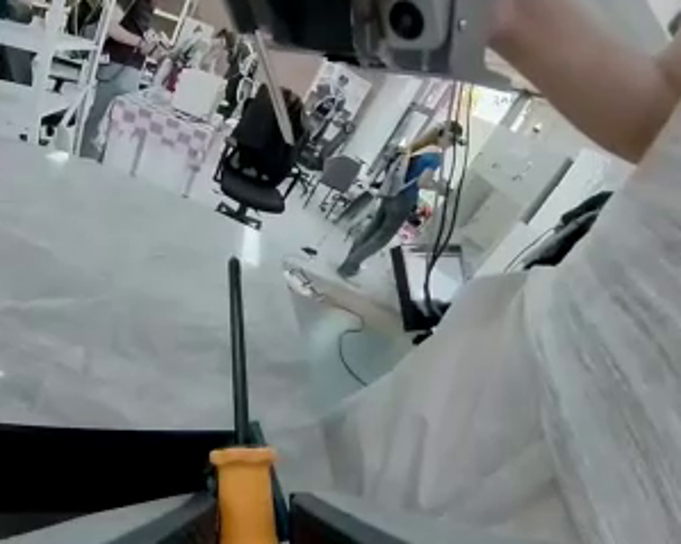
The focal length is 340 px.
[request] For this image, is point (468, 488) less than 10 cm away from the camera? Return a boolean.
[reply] false
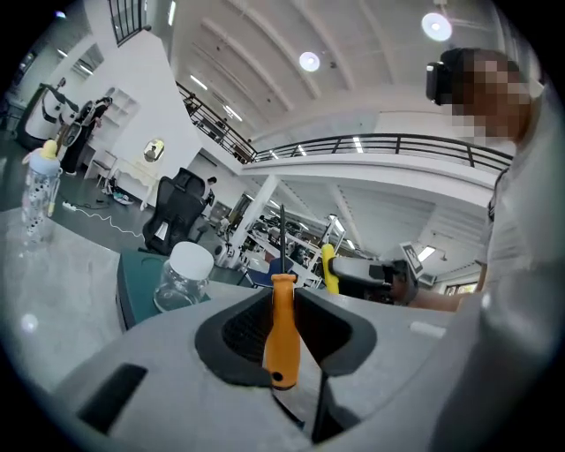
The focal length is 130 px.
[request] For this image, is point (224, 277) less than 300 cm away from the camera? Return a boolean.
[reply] true
